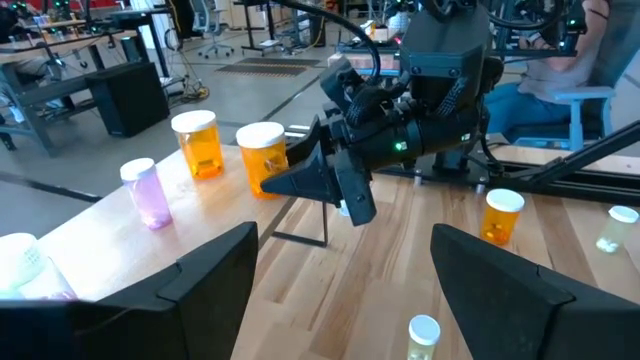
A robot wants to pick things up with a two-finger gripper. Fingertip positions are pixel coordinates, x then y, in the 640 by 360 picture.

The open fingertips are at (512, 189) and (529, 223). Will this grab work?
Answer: No

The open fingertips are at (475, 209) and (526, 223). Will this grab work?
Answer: Yes

